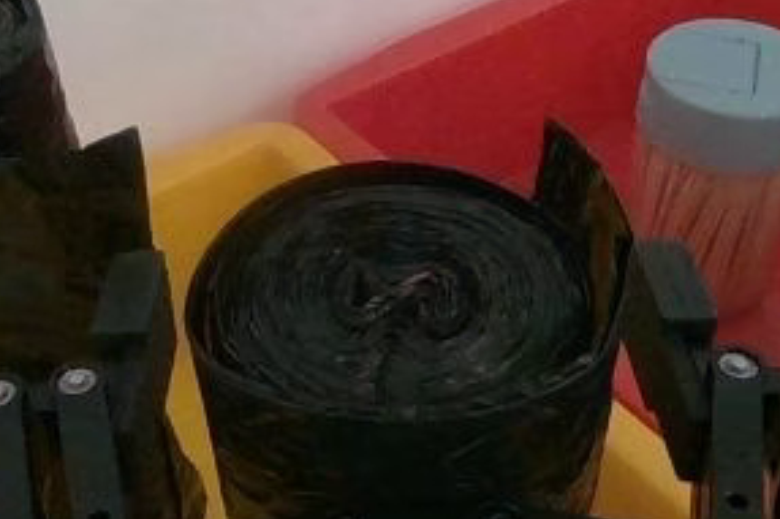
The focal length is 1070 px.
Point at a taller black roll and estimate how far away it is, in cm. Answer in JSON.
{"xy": [403, 327], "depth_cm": 13.4}
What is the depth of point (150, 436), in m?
0.143
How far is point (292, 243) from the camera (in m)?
0.147
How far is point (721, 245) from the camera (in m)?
0.313
